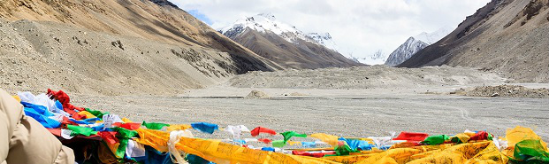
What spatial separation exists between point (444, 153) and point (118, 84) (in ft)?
86.5

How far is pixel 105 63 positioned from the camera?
3103 centimetres

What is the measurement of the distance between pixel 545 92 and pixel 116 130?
28511 millimetres

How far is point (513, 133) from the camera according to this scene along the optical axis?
379cm

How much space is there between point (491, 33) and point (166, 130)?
8704 centimetres

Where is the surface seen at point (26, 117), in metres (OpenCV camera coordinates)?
(-1.50, 0.21, 2.52)

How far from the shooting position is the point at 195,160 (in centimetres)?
343

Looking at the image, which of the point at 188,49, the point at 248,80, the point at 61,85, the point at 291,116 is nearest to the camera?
the point at 291,116

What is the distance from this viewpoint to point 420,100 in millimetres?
25297

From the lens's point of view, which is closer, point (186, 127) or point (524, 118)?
point (186, 127)

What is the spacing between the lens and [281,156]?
125 inches

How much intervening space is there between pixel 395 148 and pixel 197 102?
60.5 ft

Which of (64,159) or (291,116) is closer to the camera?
(64,159)

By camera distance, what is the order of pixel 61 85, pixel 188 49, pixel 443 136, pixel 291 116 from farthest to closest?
pixel 188 49 → pixel 61 85 → pixel 291 116 → pixel 443 136

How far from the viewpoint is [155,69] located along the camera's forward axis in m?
38.8

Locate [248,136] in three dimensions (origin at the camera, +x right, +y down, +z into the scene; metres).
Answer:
(-0.53, 1.13, 8.56)

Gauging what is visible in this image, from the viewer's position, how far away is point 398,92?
36.4 meters

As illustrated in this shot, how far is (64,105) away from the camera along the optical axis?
15.7 ft

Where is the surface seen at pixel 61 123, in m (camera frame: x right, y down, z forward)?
(-1.83, 0.36, 3.58)

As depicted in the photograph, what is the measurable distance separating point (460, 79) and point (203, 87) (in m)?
30.0

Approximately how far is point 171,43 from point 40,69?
41.7 meters

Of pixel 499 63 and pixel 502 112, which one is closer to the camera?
pixel 502 112

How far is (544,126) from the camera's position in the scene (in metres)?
13.2
